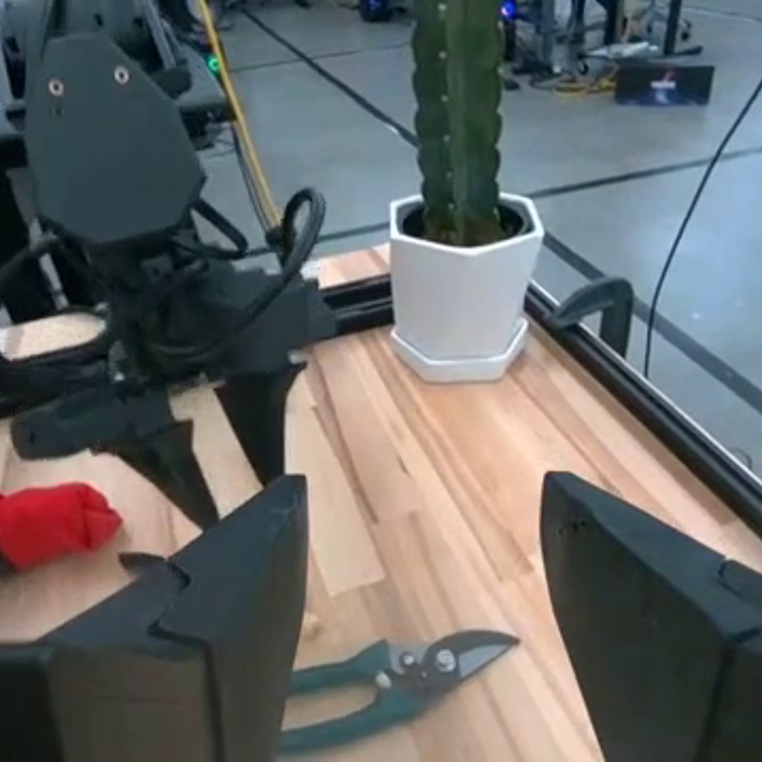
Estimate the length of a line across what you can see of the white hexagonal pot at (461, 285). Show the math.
Real size ~ 11.4 cm
Edge pixels: (393, 287), (525, 287)
Size in pixels = 525 - 393 = 132 px
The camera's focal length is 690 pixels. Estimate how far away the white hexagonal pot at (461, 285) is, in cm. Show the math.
Distance = focal length * real size / size in pixels = 690 * 11.4 / 132 = 59.6 cm
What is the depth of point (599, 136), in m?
3.77
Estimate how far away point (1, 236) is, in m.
1.05
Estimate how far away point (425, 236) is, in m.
0.62
